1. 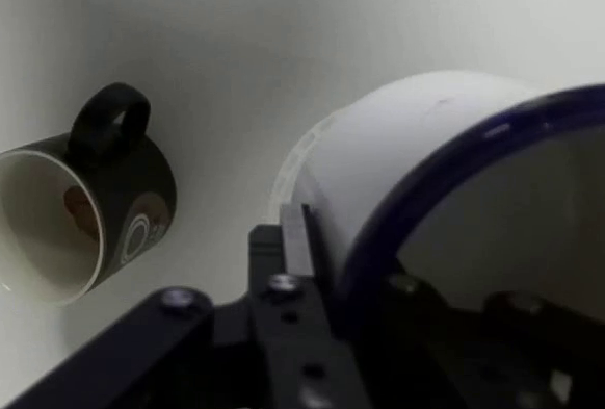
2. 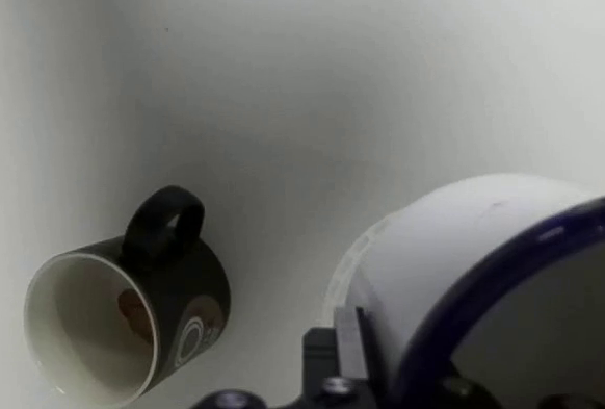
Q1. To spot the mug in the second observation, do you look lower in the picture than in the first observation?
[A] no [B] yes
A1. [B]

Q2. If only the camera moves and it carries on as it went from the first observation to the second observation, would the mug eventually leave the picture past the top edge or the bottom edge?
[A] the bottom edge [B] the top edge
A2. [A]

